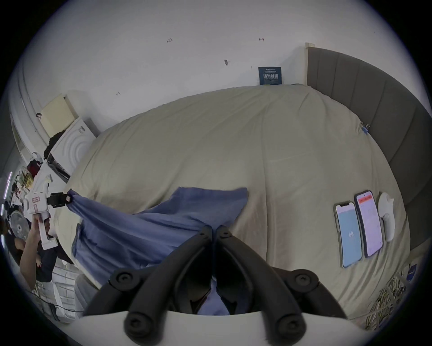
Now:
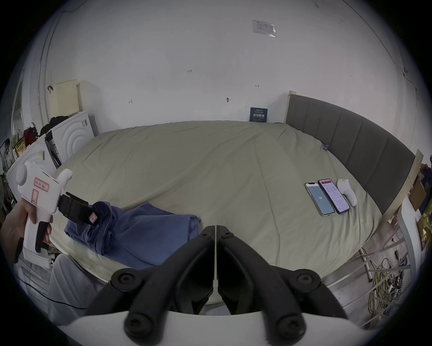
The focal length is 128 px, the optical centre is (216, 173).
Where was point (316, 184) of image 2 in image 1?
[351, 204]
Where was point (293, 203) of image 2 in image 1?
[304, 252]
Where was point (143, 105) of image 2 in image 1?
[132, 92]
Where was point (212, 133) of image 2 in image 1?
[205, 112]
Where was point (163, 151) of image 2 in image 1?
[143, 154]
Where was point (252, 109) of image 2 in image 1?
[260, 69]
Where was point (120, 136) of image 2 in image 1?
[114, 134]
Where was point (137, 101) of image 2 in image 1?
[124, 91]
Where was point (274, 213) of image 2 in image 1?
hidden
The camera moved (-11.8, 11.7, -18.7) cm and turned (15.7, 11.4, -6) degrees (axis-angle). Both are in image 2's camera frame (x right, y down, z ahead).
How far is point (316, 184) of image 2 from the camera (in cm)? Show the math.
In image 1: (351, 204)
Lens distortion: too large to triangulate
Depth ≈ 39.3 cm
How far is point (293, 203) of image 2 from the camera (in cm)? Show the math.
In image 1: (304, 252)
Lens distortion: too large to triangulate
Depth ≈ 33.8 cm
